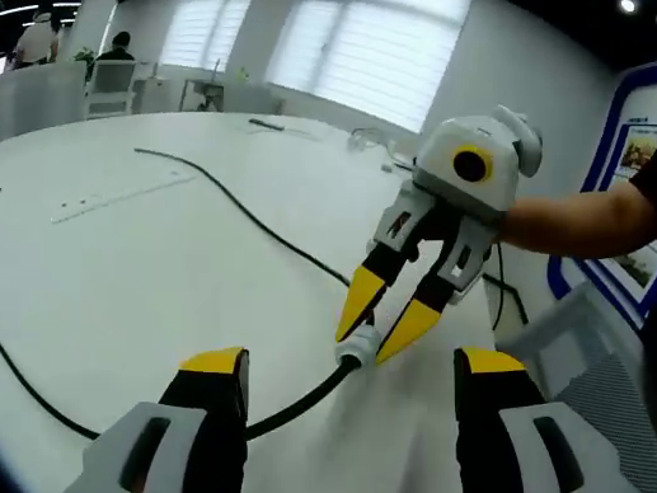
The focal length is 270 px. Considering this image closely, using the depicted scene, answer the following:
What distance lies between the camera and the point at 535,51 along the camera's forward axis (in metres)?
1.392

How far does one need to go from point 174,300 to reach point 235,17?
12.678ft

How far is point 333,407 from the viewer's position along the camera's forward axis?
0.636ft

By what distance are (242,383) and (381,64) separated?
8.936 feet

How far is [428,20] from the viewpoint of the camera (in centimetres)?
172.6

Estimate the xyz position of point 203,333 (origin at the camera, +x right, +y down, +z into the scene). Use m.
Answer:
(-0.111, 0.078, 0.213)

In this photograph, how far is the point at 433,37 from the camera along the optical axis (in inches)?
70.26

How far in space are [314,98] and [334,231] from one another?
2510mm

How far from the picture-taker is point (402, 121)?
7.354ft

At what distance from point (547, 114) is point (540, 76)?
0.374 metres

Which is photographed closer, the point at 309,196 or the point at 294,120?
the point at 309,196

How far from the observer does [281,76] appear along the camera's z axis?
2509mm

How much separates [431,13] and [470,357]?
2878 millimetres

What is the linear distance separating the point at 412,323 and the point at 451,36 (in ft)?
8.944

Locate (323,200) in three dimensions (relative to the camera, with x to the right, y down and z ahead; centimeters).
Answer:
(-1.1, -9.9, 57.0)

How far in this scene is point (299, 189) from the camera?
1.879 feet

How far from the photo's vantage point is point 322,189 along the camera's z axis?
0.623 metres

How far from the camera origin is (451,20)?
1.639 metres

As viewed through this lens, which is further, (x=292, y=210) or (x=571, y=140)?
(x=571, y=140)

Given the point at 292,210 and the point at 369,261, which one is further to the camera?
the point at 292,210

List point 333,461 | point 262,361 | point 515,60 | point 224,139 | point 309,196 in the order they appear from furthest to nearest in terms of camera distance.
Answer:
point 515,60 → point 224,139 → point 309,196 → point 262,361 → point 333,461

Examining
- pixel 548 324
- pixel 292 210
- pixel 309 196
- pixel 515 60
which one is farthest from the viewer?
pixel 515 60

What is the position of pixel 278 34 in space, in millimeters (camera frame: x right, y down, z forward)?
(-621, -2366, 2317)
